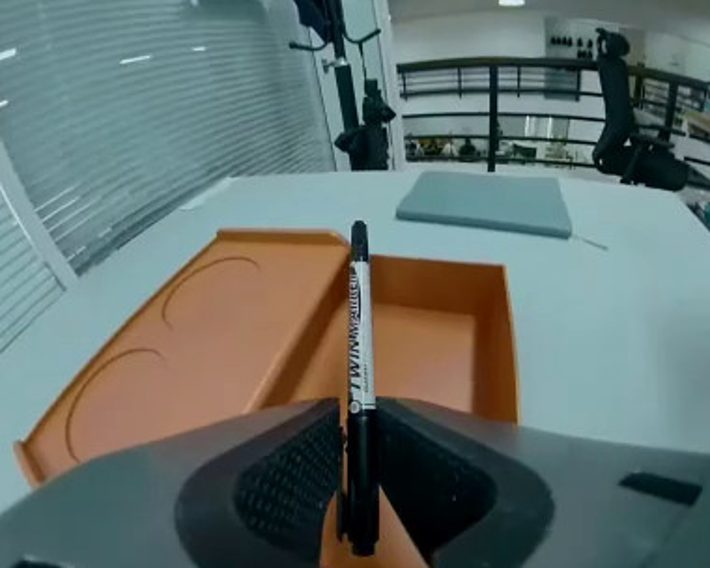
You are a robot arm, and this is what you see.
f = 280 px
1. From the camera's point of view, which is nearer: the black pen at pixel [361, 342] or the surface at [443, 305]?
The black pen at pixel [361, 342]
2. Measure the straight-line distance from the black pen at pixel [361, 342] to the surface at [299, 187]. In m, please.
0.48 m
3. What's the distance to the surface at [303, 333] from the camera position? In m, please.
0.17 m
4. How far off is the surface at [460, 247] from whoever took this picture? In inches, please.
12 in
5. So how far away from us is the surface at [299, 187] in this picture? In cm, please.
54 cm
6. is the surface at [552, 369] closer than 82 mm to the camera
No
